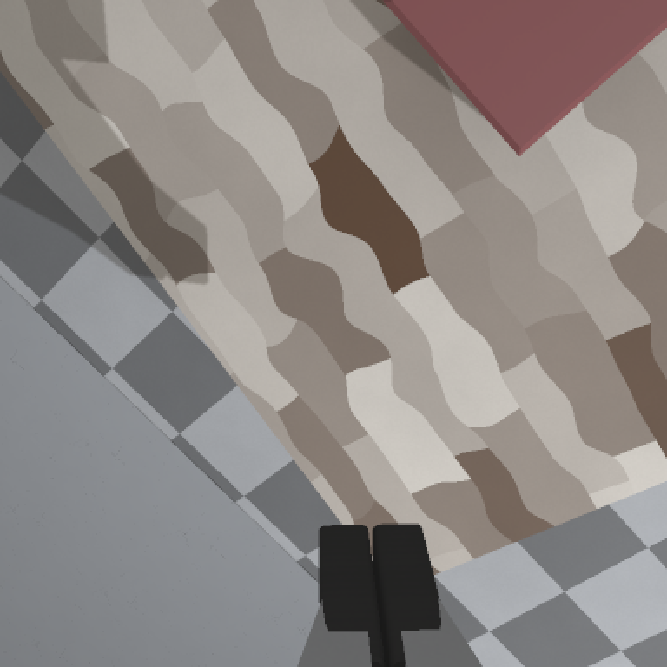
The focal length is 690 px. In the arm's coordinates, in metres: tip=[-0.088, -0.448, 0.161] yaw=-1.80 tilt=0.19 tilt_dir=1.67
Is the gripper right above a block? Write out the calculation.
Block: at (532, 52)
Going straight down, the gripper lands at: (397, 382)
Offset right in the picture ≈ 0.027 m
Offset up in the picture ≈ 0.099 m
Picture right, in the arm's axes = (cos(yaw), sin(yaw)) = (cos(-1.80), sin(-1.80)) = (-0.227, -0.974)
Picture up, in the arm's axes = (-sin(yaw), cos(yaw)) = (0.974, -0.227)
Move = offset right * picture right + offset up * picture up = 0.027 * (-0.227, -0.974) + 0.099 * (0.974, -0.227) = (0.090, -0.049) m
Goal = tip + move = (-0.088, -0.448) + (0.090, -0.049) = (0.002, -0.497) m
Length of the move = sqrt(0.090^2 + (-0.049)^2) = 0.102 m
Lined up (within 0.02 m)? 0.102 >= 0.02, so no
